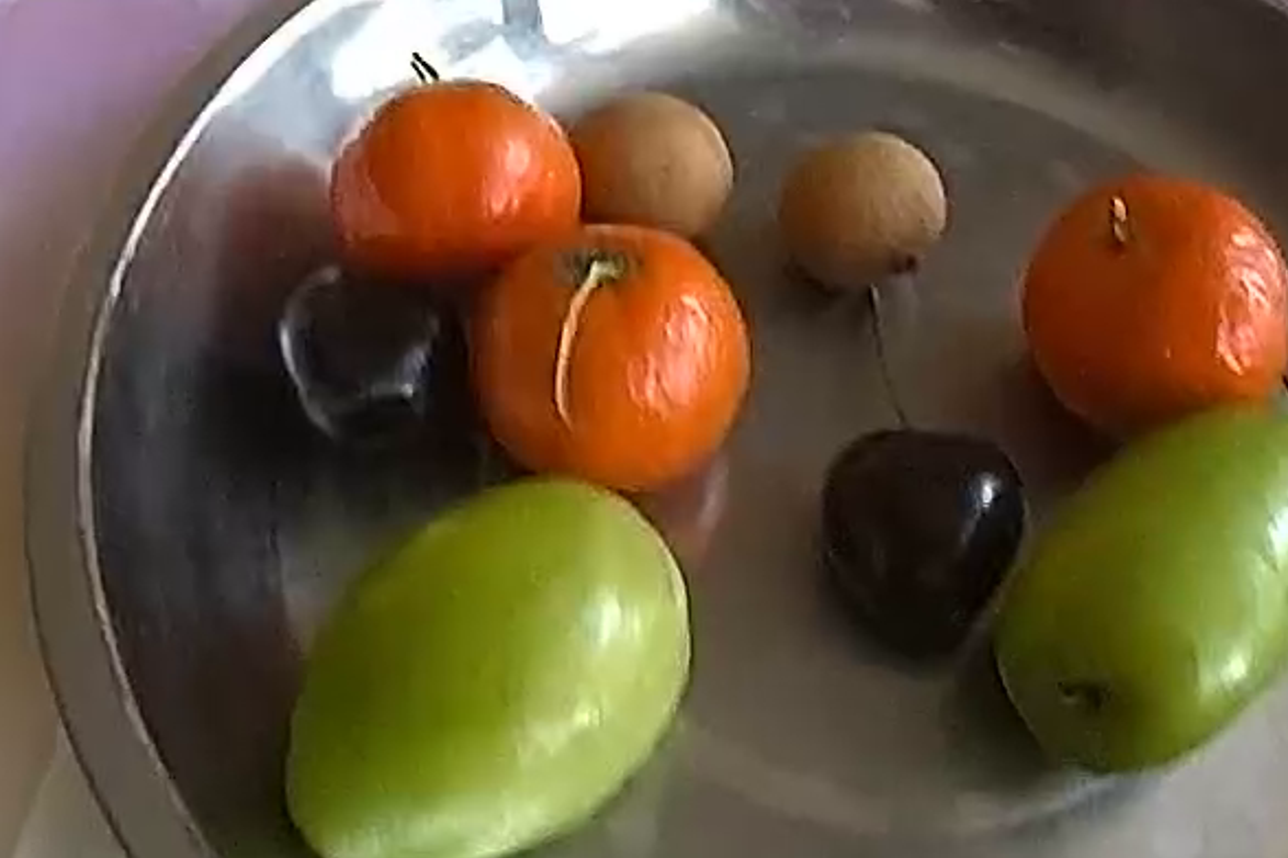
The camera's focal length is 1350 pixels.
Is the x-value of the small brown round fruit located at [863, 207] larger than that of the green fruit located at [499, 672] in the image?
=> Yes.
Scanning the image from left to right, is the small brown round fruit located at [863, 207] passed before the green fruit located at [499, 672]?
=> No.
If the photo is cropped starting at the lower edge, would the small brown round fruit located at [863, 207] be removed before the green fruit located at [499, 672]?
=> No.
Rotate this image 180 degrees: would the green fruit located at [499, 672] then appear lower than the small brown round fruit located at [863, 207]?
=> No.
